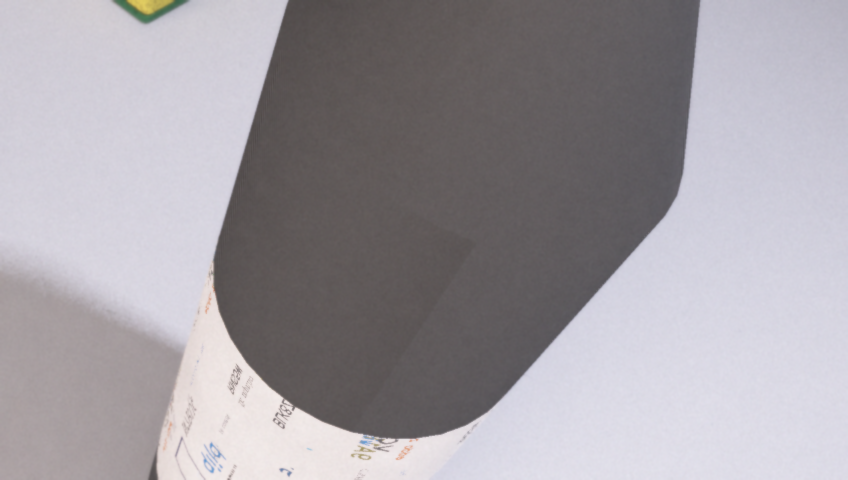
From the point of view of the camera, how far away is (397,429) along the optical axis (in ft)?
0.693

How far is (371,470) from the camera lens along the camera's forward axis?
0.229 m

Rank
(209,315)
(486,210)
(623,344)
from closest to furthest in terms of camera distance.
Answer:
1. (486,210)
2. (209,315)
3. (623,344)

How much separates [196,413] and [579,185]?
0.144 metres

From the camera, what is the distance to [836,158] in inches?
25.62

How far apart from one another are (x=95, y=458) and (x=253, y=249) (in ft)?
0.631

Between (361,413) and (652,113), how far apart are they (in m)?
0.095

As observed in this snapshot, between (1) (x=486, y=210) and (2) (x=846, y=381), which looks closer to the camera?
(1) (x=486, y=210)

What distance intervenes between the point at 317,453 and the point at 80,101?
288 mm

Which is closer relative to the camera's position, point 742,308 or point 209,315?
point 209,315

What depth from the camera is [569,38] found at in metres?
0.142

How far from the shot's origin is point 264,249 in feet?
0.617

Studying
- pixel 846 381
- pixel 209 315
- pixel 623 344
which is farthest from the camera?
pixel 846 381

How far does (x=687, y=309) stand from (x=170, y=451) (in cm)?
31.7

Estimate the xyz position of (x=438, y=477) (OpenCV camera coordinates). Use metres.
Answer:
(0.006, 0.103, 0.388)

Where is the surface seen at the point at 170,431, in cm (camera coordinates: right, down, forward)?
(-8.0, 6.0, 28.3)

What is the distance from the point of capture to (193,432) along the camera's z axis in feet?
0.845

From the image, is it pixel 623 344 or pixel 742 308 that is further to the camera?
pixel 742 308

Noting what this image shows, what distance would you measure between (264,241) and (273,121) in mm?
27

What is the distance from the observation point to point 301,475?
9.21 inches

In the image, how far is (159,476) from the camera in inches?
11.98

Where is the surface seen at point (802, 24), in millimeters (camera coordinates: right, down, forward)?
(318, -181, 757)

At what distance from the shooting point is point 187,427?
26.2cm
